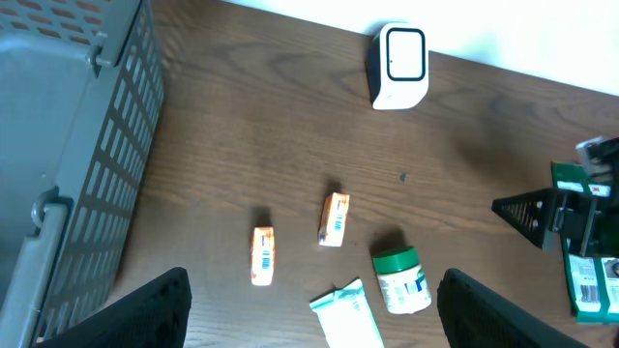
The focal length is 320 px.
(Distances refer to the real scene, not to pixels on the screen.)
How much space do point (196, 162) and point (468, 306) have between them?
446 millimetres

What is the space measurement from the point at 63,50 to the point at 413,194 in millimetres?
587

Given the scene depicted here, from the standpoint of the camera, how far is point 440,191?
56.0 centimetres

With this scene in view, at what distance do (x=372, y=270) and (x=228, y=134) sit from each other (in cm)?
31.1

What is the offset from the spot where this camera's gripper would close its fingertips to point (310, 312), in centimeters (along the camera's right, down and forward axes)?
(0.0, 17.0, 36.7)

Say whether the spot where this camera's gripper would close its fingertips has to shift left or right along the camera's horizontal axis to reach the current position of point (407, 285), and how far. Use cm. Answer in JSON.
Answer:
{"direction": "right", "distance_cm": 13.5}

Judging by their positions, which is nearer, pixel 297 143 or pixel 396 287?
pixel 396 287

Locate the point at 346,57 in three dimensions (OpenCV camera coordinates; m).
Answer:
(0.064, -0.213, 0.573)

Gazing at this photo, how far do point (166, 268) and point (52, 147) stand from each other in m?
0.226

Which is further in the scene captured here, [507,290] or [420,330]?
[507,290]

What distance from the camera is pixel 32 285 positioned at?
193 mm

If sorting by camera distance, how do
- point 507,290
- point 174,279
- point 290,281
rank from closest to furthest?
point 174,279 → point 290,281 → point 507,290

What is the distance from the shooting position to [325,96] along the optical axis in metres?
0.545

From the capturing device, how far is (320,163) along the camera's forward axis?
1.692 feet

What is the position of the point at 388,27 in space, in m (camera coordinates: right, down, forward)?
(0.122, -0.234, 0.498)

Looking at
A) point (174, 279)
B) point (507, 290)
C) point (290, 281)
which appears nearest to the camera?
point (174, 279)

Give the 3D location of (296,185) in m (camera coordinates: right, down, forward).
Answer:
(-0.024, 0.017, 0.498)

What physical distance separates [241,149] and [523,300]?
0.556 meters

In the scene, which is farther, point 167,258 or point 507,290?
point 507,290

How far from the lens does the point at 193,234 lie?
446 mm

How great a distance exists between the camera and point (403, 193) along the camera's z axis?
1.775 feet

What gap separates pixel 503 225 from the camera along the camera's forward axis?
1.890 ft

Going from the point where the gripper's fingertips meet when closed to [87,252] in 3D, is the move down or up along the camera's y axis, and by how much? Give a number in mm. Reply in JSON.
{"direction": "down", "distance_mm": 32}

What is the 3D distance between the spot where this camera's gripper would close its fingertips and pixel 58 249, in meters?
0.205

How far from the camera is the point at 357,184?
0.524 meters

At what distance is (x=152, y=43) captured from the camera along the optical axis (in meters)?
0.324

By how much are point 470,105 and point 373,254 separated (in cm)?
35.9
